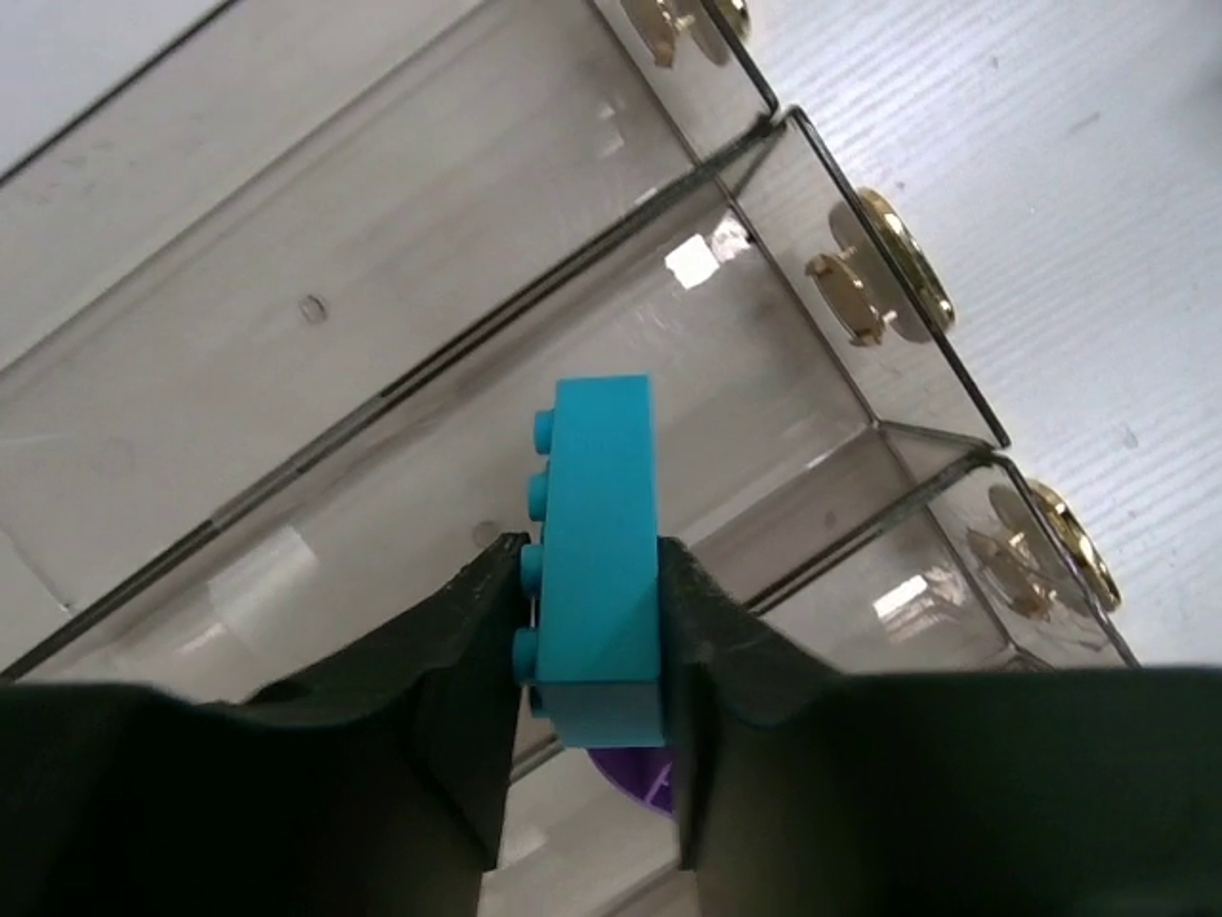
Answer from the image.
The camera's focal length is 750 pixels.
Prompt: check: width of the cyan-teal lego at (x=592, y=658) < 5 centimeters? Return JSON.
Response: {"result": true}

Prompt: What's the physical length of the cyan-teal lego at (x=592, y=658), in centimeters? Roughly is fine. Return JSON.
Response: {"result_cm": 7}

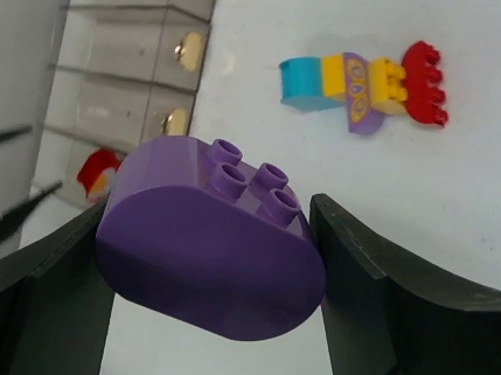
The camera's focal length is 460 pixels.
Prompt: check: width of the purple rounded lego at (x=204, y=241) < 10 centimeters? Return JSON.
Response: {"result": true}

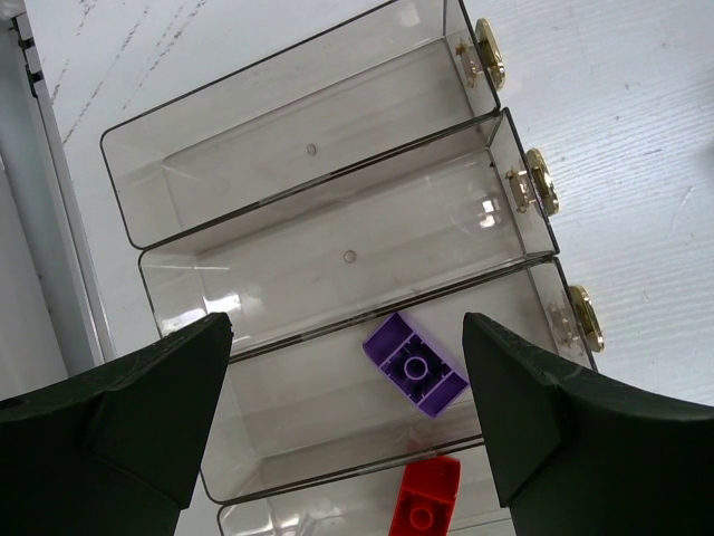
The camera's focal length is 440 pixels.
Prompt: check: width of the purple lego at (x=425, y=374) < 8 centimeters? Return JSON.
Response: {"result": true}

